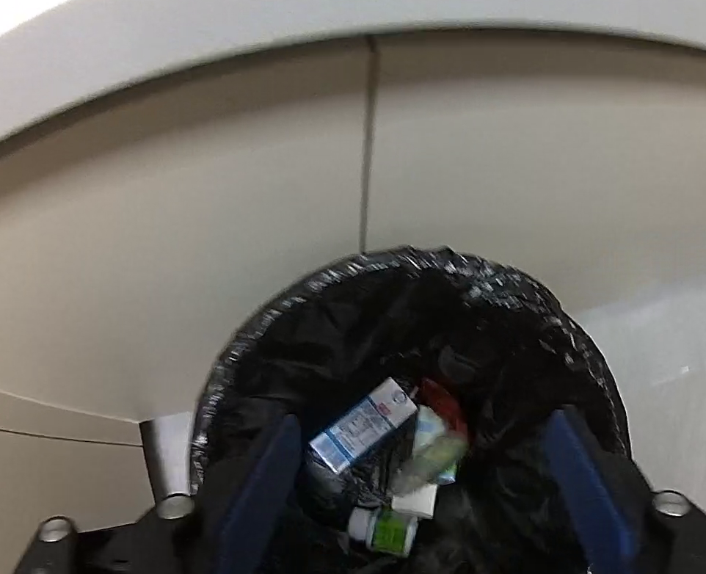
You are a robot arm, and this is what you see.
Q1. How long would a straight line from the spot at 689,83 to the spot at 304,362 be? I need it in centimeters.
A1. Approx. 31.8 centimeters.

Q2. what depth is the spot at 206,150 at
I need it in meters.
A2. Approx. 0.184 meters.

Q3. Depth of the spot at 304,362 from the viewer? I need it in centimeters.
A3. Approx. 33.1 centimeters.

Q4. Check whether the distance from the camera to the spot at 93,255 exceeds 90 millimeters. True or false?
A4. True.

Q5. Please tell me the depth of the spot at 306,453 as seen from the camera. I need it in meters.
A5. Approx. 0.423 meters.

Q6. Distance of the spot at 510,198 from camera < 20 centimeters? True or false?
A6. False.

